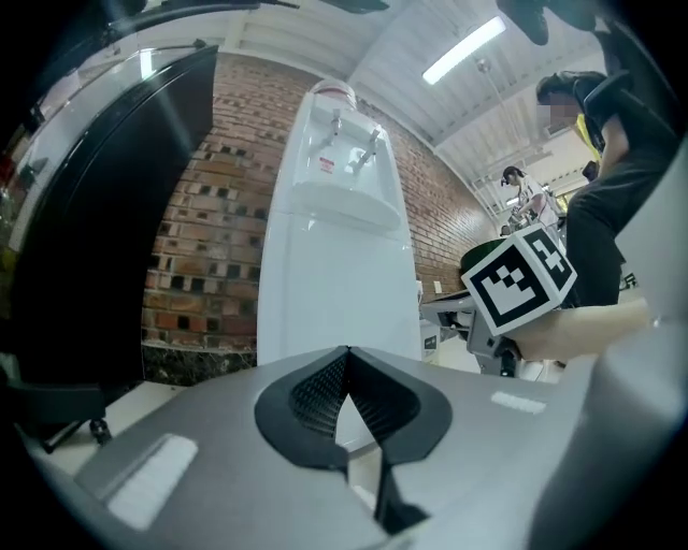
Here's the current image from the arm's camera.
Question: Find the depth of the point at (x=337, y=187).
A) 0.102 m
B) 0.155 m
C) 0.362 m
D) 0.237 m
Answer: D

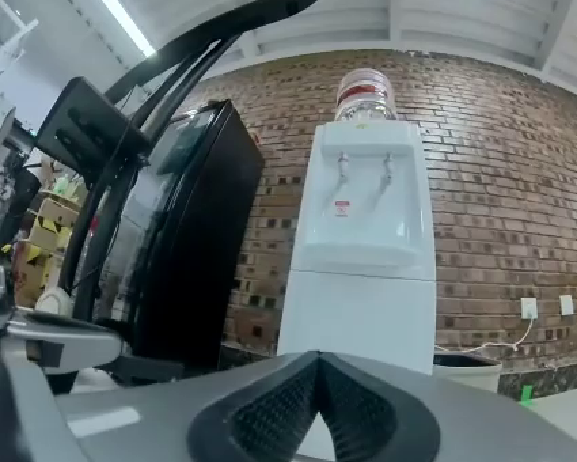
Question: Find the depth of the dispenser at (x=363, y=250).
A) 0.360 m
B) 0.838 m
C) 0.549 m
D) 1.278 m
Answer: A

